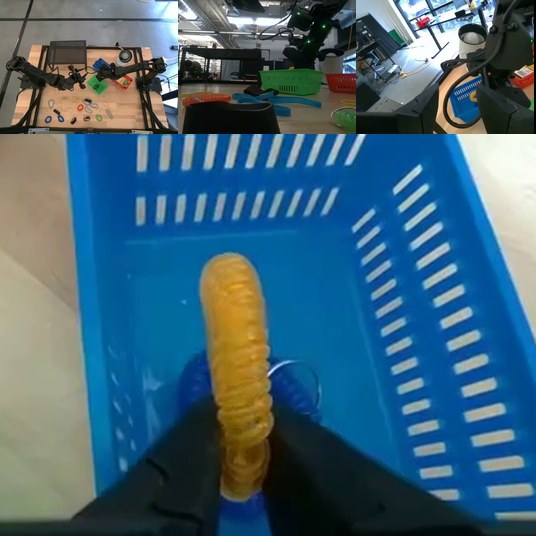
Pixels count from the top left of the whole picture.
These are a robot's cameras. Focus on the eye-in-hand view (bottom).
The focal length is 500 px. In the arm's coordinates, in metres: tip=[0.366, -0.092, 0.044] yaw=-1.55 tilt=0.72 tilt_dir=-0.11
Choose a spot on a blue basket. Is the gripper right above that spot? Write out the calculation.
Blue basket: pixel (446, 288)
Going straight down, the gripper lands at: (245, 417)
Gap right in the image ≈ 0.070 m
Gap up in the image ≈ 0.047 m
Image right, in the arm's axes = (cos(yaw), sin(yaw)) = (cos(-1.55), sin(-1.55)) = (0.021, -1.000)
Image up, in the arm's axes = (-sin(yaw), cos(yaw)) = (1.000, 0.021)
Move = gap right × image right + gap up × image up = 0.070 × (0.021, -1.000) + 0.047 × (1.000, 0.021) = (0.048, -0.069) m
New position = tip + move = (0.366, -0.092) + (0.048, -0.069) = (0.414, -0.161) m
Distance to move = √(0.048² + (-0.069)²) = 0.084 m
Lined up (within 0.02 m)? 0.084 ≥ 0.02, so no
